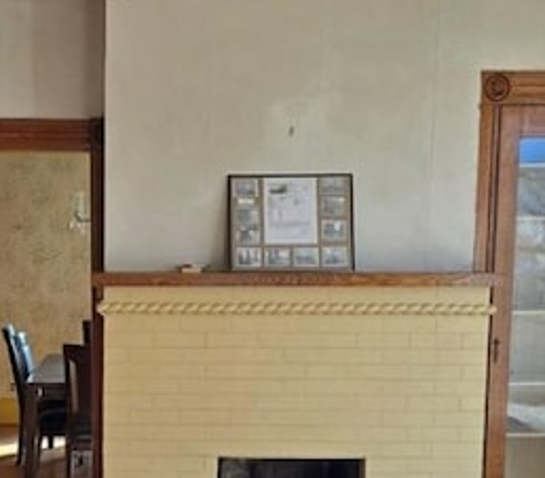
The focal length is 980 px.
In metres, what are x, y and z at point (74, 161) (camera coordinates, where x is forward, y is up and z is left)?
(8.30, 0.64, 1.66)

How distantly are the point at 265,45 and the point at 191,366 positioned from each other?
128 centimetres

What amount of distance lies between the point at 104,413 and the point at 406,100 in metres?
1.69

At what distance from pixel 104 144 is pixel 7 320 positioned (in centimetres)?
469

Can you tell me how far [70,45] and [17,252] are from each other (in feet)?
14.3

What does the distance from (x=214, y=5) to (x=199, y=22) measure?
9cm

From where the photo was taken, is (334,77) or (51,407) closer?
(334,77)

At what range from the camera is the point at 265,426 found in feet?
12.2

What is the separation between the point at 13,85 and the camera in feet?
13.8

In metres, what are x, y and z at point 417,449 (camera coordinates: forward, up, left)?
(3.75, -0.82, -0.56)

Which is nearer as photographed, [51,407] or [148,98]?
[148,98]

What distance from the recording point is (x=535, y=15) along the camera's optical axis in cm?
400

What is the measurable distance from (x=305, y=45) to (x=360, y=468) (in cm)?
167

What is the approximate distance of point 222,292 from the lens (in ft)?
12.1

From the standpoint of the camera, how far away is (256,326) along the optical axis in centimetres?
371

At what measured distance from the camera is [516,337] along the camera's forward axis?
4.04m

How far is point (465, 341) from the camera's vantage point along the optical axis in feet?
12.3

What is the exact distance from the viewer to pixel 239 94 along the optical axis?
154 inches

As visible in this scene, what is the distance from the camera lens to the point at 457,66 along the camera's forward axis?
397cm

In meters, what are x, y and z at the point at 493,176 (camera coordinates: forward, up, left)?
(3.98, 0.24, -0.87)
